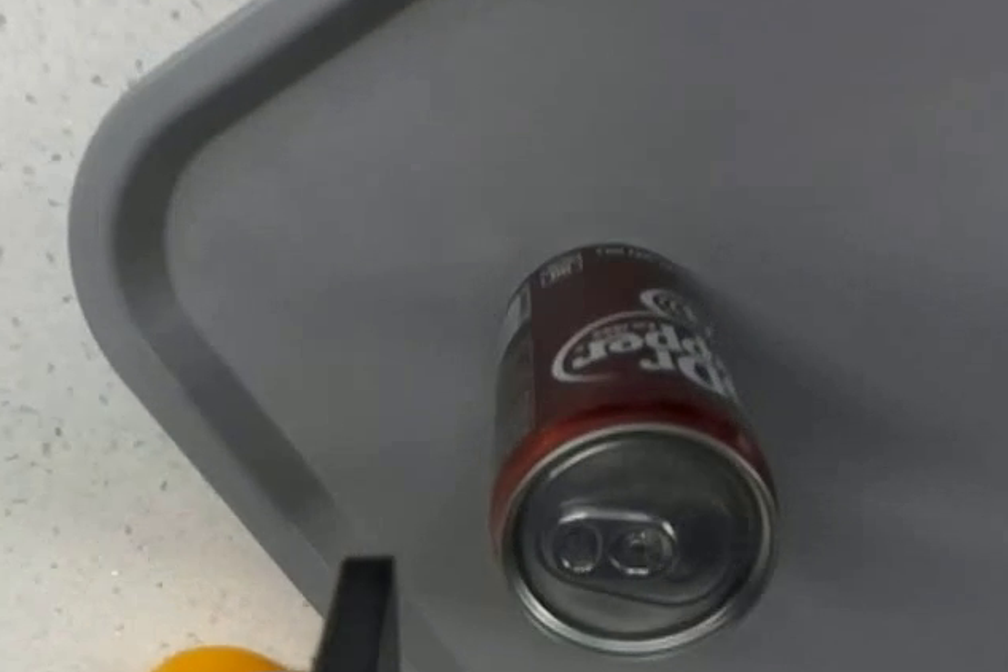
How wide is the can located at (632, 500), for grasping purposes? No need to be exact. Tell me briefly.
The can located at (632, 500) is roughly 52 mm across.

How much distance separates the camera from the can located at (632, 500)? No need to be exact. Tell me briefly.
In camera coordinates, the can located at (632, 500) has a depth of 219 mm.

